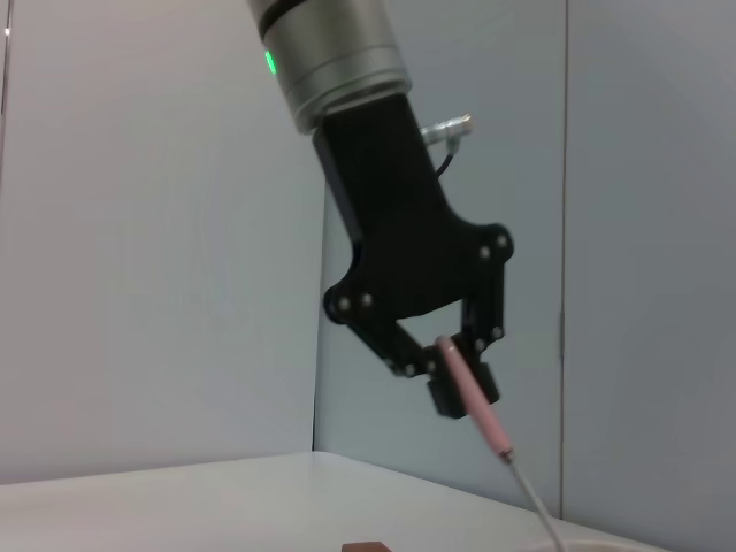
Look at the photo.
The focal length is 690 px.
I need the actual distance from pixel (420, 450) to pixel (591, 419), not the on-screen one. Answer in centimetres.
23.2 cm.
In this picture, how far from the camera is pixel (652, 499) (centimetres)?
61.5 cm.
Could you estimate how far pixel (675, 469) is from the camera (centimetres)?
60.2 cm.
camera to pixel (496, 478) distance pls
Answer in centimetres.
74.1 cm.
